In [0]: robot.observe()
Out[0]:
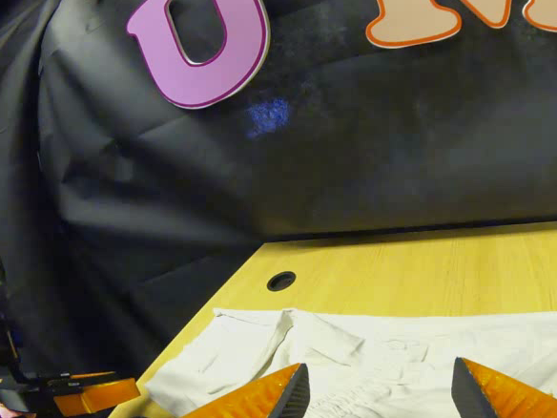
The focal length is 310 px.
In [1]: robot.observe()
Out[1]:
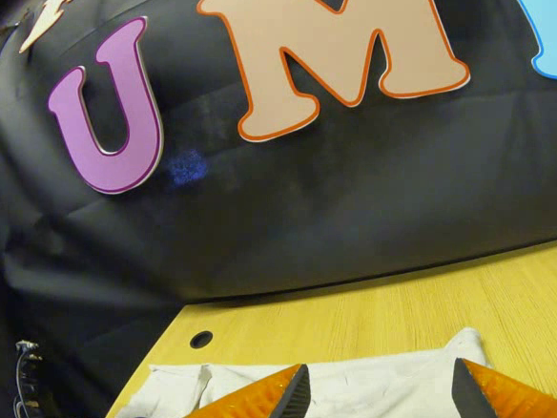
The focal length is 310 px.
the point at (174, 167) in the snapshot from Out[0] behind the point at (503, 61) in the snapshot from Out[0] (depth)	350mm
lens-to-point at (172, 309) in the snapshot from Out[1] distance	781mm
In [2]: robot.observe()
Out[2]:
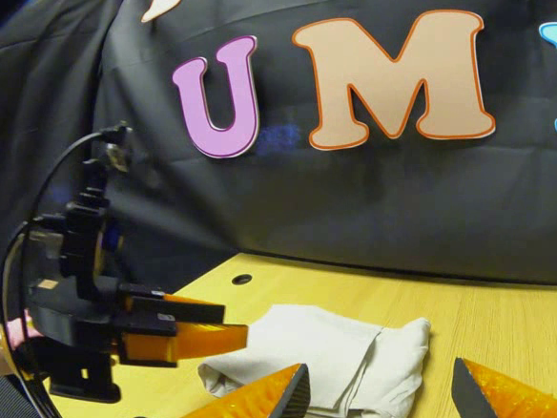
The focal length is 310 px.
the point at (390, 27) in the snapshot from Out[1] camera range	361mm
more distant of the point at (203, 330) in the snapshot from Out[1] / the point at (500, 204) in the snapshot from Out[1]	the point at (203, 330) in the snapshot from Out[1]
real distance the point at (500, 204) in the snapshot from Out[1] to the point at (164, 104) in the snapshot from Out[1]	614mm
